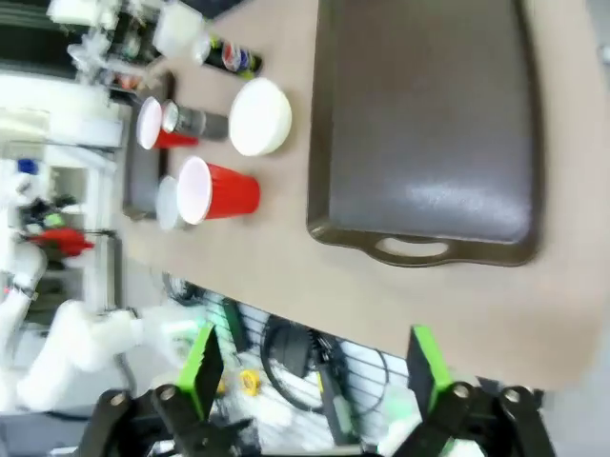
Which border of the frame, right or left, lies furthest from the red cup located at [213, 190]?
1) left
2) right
2) right
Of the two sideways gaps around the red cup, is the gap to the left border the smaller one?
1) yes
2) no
1) yes
